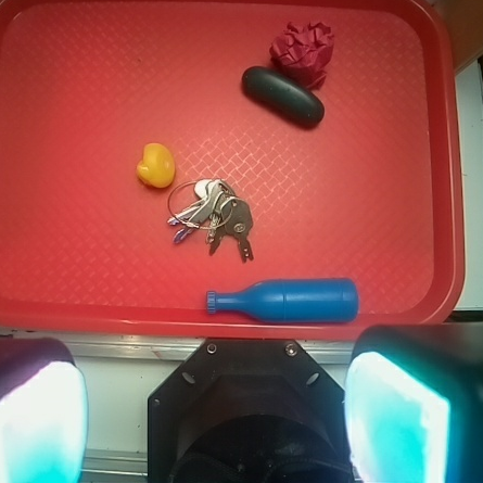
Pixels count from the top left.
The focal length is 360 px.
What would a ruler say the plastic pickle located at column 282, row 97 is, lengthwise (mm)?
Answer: ~73 millimetres.
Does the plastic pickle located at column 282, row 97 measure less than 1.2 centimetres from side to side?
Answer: No.
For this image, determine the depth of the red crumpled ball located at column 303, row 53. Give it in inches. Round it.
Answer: ~11 inches.
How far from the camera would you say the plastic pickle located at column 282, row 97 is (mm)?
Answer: ~283 millimetres.
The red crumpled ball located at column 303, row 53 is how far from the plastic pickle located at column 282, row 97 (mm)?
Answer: ~38 millimetres.
